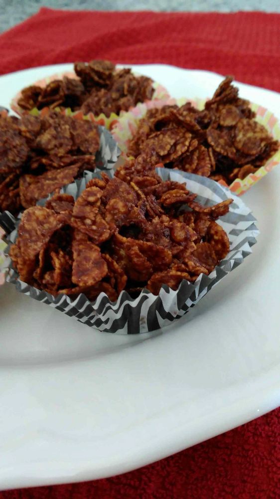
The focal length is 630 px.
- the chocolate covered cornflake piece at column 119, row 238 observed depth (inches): 7.3
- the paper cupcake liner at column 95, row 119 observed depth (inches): 10.1
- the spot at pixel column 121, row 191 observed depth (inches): 7.7
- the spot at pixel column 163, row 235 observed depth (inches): 7.6
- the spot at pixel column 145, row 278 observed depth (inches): 7.5
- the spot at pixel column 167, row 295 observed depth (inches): 7.3
